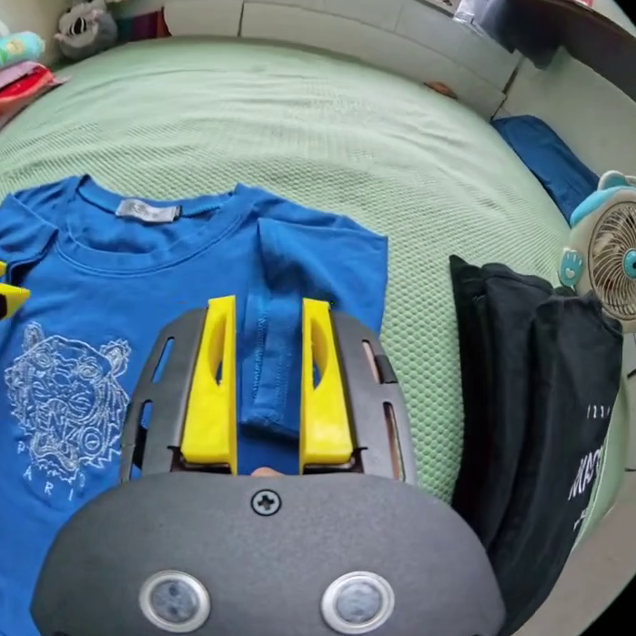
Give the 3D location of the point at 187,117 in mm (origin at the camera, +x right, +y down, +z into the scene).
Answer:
(-165, -272, 248)

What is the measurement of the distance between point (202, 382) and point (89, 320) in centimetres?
13.9

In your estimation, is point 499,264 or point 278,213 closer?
point 499,264

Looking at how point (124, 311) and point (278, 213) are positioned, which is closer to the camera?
point (124, 311)

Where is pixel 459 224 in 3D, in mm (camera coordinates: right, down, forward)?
(175, -110, 274)

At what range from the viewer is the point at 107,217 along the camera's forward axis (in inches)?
6.36

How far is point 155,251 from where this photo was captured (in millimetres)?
165

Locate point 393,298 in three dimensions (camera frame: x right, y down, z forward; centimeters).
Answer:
(6.1, -1.5, 20.0)

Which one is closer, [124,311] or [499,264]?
[124,311]

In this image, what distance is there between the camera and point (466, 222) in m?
0.281

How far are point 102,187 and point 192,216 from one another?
114 millimetres

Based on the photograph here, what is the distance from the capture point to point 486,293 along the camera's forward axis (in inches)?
6.40

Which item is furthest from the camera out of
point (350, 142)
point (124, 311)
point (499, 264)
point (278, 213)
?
point (350, 142)

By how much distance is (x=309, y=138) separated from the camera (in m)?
0.275

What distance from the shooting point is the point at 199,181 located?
20.2 centimetres

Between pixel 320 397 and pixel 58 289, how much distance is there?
214mm

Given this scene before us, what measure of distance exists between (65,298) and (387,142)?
0.443 m

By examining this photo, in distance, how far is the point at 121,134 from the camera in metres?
0.207

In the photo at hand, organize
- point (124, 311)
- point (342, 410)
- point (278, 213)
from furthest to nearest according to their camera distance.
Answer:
point (278, 213)
point (124, 311)
point (342, 410)

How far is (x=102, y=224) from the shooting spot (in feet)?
0.520

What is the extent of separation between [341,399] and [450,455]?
0.151 meters

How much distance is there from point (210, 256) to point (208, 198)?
0.214ft

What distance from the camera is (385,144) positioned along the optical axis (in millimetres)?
326
